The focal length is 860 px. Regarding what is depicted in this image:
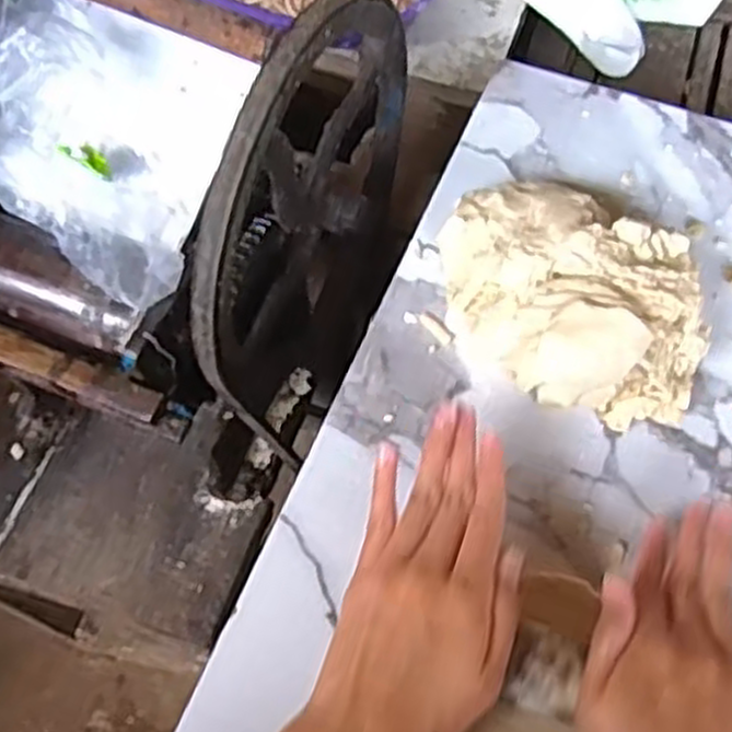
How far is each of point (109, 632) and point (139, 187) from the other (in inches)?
28.57

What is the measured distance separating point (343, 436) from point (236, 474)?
0.244 metres

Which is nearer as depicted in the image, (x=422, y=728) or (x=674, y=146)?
(x=422, y=728)

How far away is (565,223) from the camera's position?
0.464m

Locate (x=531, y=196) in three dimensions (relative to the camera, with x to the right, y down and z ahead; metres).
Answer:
(0.098, -0.101, 0.496)

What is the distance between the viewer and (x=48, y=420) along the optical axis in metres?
0.727

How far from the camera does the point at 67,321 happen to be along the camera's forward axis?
513mm

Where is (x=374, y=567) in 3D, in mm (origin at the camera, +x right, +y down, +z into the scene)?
(6, 88, 390)

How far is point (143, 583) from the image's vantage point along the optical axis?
2.210 feet

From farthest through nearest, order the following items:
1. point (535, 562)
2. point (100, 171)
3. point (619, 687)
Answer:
1. point (100, 171)
2. point (535, 562)
3. point (619, 687)

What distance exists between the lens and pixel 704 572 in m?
0.399

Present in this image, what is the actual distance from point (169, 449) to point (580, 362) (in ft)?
1.289

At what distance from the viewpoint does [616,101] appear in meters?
0.576

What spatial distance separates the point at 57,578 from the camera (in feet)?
2.224

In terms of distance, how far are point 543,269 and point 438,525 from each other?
0.487 feet

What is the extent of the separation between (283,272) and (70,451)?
281mm

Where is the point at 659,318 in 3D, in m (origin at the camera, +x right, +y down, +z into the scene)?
(0.154, -0.025, 0.436)

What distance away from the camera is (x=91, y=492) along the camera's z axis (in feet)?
2.303

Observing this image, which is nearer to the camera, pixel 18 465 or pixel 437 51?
pixel 18 465

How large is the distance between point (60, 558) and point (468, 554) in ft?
1.312

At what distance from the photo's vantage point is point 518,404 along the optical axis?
0.477 meters

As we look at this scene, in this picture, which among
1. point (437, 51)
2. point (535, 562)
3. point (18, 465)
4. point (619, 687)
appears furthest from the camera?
point (437, 51)
